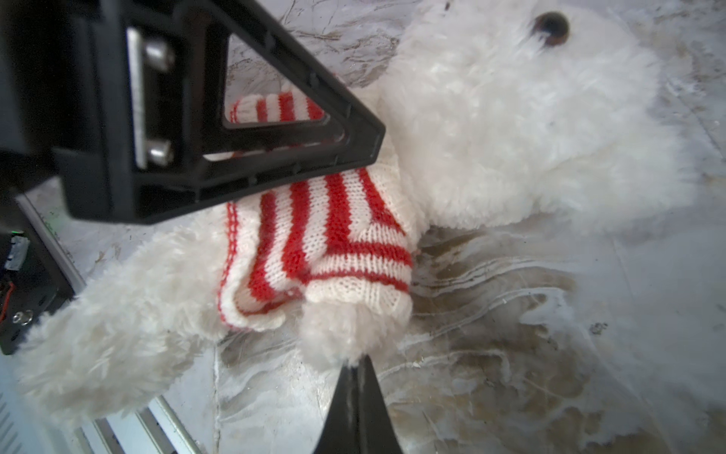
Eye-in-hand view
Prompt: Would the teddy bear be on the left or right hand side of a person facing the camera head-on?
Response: left

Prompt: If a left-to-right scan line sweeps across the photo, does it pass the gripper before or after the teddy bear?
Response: before

